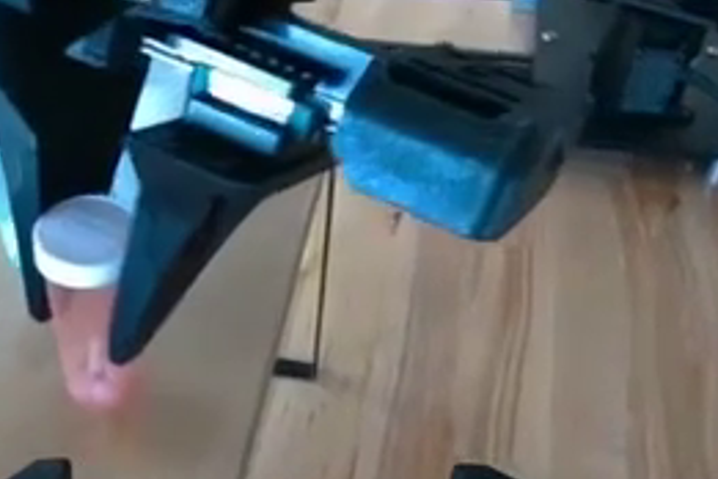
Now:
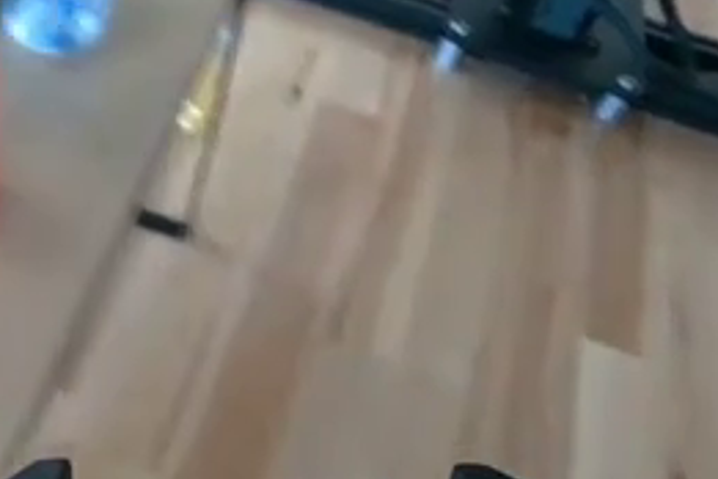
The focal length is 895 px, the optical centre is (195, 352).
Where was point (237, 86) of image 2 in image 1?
[338, 222]
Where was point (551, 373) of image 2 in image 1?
[715, 454]
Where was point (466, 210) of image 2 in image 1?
[589, 301]
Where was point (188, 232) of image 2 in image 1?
[315, 372]
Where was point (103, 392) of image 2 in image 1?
out of view
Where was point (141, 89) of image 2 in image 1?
[254, 263]
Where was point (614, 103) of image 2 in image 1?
out of view
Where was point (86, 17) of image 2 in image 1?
hidden
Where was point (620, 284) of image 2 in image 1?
out of view
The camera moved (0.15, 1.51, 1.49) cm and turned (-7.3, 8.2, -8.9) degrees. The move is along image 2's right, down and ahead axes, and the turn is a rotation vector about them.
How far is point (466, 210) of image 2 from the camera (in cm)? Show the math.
Match in image 1: (589, 301)
Lens distortion: small
Corrected for the turn = (589, 301) rotated by (7.3, -8.2, 8.9) degrees = (460, 241)
Disparity in y = 241 - 210 = 31 px
Pixels from centre = 241 - 352 = -111 px
Depth = (focal length * move down - pixels from centre * move ahead) / disparity = (895 * 1.51 - (-111) * 1.49) / 31 = (1351.45 - (-165.39)) / 31 = 1516.84 / 31 = 48.9 cm
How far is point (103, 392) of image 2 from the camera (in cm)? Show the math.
Match in image 1: out of view, so can't triangulate
Depth ≈ 39.4 cm
